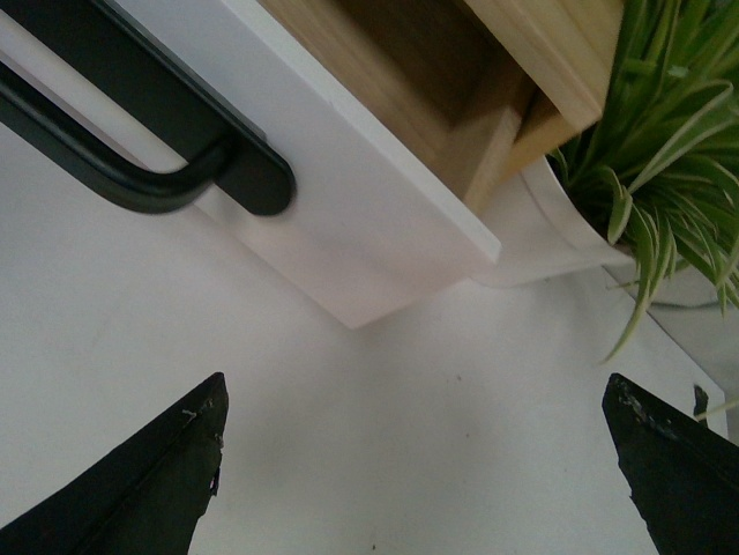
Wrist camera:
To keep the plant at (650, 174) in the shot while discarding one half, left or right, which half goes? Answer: Left
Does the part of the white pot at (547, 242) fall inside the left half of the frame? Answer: No
